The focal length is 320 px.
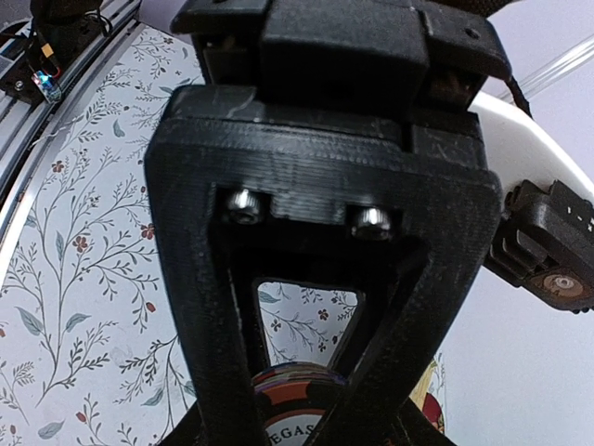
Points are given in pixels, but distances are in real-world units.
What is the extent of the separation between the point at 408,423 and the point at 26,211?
13.74 inches

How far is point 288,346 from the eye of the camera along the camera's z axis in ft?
1.20

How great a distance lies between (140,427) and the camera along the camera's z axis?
0.23 metres

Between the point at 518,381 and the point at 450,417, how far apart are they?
0.15 metres

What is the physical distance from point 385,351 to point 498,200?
3.2 centimetres

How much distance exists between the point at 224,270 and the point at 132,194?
1.047 feet

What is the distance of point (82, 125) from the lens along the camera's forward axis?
304 mm

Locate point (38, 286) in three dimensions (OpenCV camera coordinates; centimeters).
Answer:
(-24.1, 6.1, 22.1)

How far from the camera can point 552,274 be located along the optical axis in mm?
80

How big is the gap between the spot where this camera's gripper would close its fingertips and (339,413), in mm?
42

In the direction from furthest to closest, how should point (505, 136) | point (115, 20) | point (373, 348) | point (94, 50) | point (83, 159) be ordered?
1. point (115, 20)
2. point (94, 50)
3. point (83, 159)
4. point (505, 136)
5. point (373, 348)

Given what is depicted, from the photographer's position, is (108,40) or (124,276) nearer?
(124,276)

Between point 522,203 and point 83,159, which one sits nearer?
point 522,203

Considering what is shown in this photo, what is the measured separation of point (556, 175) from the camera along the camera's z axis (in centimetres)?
7.5

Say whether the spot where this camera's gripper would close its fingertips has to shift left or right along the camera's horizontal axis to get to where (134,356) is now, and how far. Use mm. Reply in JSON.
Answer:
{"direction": "left", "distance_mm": 158}

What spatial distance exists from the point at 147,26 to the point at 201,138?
55.8cm

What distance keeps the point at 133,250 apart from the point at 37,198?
0.394 ft

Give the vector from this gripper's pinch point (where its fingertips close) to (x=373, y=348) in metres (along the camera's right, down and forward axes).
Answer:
(0.012, -0.029, -0.040)

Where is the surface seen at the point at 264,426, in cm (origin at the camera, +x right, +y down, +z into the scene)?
(-0.8, 4.6, 6.1)

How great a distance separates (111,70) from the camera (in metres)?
0.35

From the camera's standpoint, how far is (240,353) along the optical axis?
0.170 feet

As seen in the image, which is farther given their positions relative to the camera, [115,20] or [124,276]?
[115,20]

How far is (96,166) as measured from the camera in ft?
0.99

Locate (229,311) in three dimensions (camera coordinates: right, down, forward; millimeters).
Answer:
(-12, 15, 51)

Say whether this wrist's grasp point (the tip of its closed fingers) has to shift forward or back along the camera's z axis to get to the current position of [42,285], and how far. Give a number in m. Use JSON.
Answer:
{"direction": "forward", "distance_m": 0.130}

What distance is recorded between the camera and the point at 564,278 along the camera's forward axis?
0.08 meters

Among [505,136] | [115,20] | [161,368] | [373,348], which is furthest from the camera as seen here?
[115,20]
